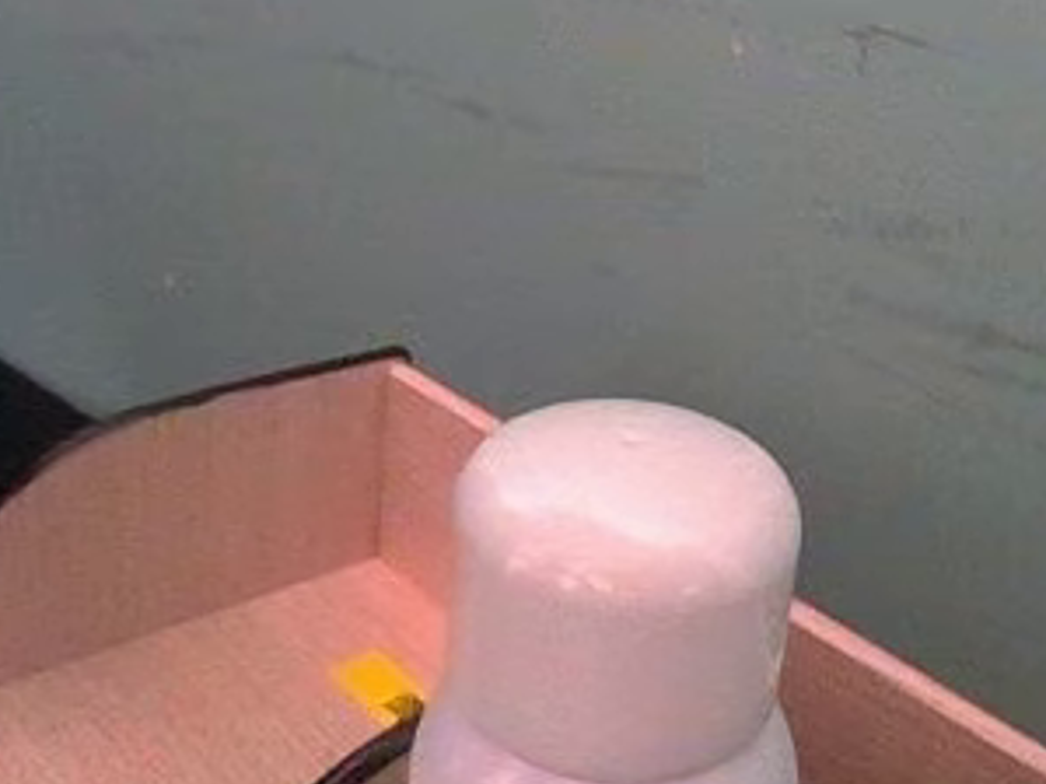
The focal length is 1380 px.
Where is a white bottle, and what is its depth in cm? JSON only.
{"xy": [599, 757], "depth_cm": 12.5}
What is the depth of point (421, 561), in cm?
33.6
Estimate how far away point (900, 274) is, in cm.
31.6
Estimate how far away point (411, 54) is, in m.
0.40
